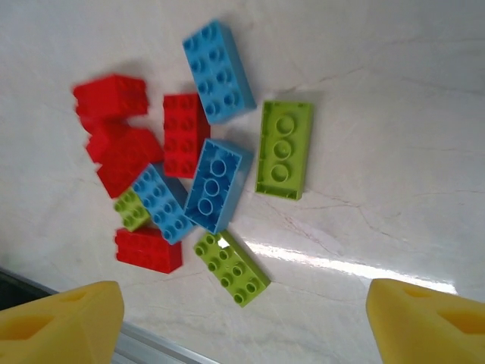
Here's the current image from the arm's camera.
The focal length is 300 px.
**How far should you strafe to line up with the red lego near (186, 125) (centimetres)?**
left by 4.2 cm

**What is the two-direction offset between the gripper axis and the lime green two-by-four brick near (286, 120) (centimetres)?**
right by 2.9 cm, up by 2.2 cm

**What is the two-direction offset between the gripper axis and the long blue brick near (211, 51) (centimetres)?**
left by 2.1 cm, up by 6.4 cm

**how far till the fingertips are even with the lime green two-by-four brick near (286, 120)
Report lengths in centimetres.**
~12.7 cm

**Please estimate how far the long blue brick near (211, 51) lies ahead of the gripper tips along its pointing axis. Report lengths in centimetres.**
~15.2 cm

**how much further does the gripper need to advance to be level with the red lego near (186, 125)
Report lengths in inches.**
~5.9 in

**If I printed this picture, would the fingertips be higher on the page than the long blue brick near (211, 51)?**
no

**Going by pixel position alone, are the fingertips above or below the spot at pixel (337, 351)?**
above

